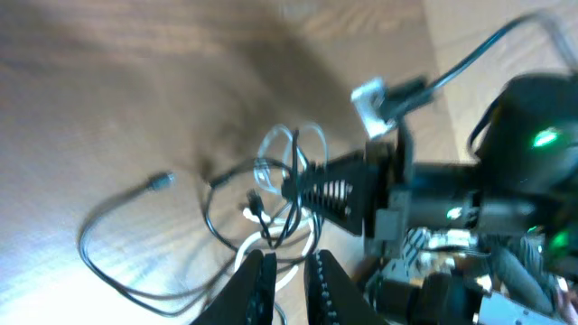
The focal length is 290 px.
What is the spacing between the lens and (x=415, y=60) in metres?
0.696

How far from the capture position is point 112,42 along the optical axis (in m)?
0.264

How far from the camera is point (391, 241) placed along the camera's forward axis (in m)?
0.215

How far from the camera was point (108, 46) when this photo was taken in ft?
0.857

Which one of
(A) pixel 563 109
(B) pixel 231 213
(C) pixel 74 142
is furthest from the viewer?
(B) pixel 231 213

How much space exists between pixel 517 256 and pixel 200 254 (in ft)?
6.032

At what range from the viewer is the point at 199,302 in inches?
11.71

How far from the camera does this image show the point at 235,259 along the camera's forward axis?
329mm

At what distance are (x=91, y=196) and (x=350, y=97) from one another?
400 millimetres

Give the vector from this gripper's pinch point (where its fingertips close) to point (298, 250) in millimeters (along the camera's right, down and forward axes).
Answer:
(11, 84, 298)

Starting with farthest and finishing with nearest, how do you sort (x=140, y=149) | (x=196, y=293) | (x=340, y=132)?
(x=340, y=132)
(x=196, y=293)
(x=140, y=149)

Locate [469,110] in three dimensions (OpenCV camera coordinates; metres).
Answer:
(0.479, -0.141, 0.784)

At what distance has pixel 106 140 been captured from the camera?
0.833 feet

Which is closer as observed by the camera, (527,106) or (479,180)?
(527,106)

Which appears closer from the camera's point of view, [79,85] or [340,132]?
[79,85]

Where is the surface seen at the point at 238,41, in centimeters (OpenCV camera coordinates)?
(-6.4, -14.9, 35.7)

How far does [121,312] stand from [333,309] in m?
0.264

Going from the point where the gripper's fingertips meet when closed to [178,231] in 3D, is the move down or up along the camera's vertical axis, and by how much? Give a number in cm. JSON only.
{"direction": "down", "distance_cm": 3.4}

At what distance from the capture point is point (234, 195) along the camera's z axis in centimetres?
33.5

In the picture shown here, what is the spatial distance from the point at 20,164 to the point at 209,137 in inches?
6.13

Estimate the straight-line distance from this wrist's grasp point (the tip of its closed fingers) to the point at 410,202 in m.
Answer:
0.158

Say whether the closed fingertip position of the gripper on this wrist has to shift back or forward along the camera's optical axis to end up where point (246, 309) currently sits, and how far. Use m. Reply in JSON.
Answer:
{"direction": "back", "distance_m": 0.035}

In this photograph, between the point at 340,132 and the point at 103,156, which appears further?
the point at 340,132

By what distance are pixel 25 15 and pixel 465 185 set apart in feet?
1.183

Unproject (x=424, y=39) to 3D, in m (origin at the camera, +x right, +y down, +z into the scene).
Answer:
(0.342, -0.317, 0.745)

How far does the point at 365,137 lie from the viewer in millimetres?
524

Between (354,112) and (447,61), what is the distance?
0.446 meters
